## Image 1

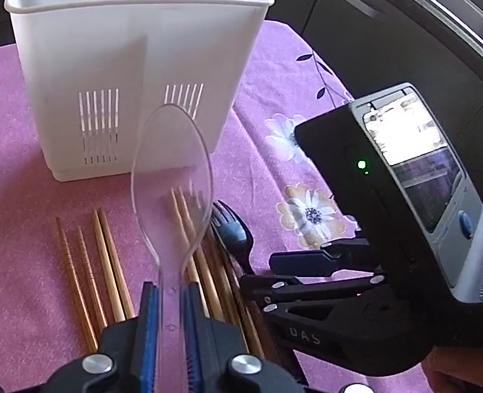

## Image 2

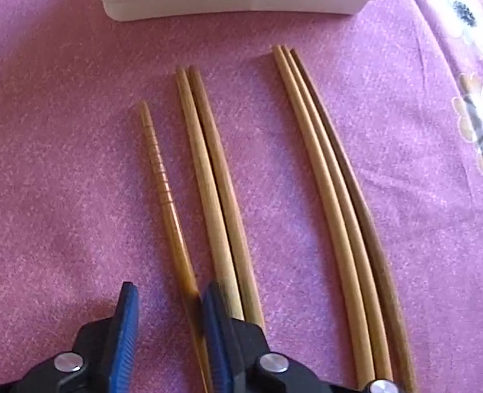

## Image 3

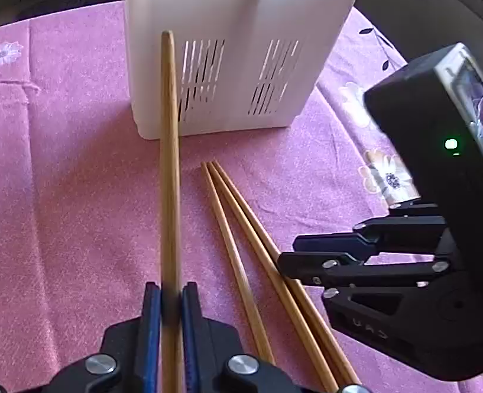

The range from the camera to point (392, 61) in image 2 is 17.0cm.
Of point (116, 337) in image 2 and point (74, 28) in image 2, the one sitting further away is point (74, 28) in image 2.
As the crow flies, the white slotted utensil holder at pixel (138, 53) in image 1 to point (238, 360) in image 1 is 16.4cm.
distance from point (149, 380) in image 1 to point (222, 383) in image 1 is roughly 1.7cm
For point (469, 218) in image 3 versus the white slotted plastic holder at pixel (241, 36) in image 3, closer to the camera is point (469, 218) in image 3.
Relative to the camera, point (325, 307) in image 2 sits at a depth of 14.0cm.
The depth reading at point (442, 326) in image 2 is 15.1cm.
